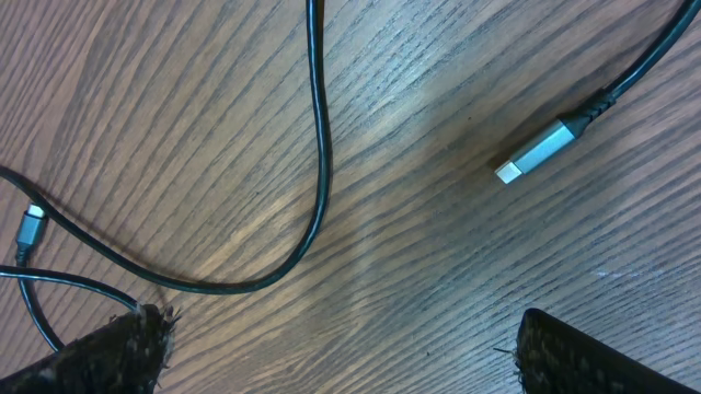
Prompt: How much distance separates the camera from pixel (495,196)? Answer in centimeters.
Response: Around 13.9 cm.

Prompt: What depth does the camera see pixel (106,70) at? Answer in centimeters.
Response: Around 17.8 cm.

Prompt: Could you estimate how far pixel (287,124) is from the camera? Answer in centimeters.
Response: Around 15.6 cm.

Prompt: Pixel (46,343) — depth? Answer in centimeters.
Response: Around 24.8 cm.

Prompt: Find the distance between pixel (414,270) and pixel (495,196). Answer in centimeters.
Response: Around 4.7 cm.

